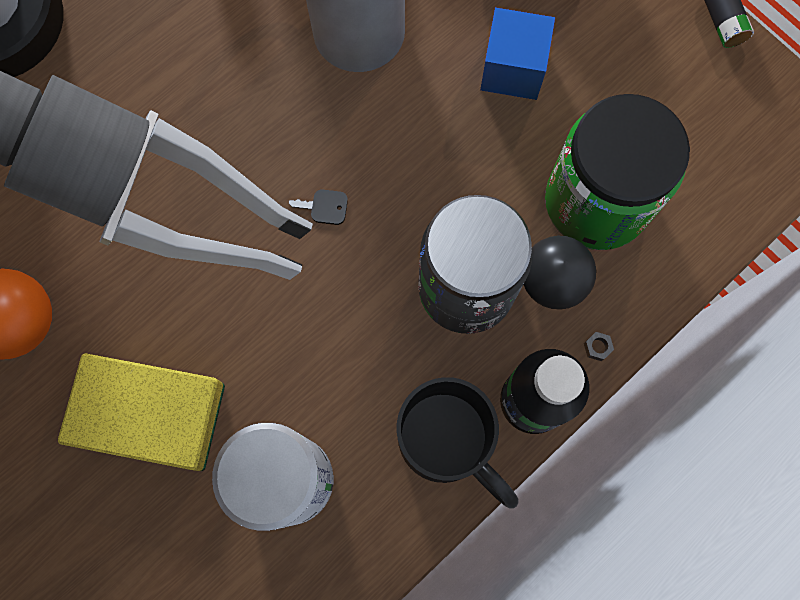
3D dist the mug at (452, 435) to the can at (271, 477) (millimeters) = 171
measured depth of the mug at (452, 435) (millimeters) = 641
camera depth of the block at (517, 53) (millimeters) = 666
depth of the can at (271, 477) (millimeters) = 519
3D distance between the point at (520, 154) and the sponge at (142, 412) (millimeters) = 364
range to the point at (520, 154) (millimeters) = 698
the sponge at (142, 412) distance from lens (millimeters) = 622
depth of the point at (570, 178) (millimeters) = 595
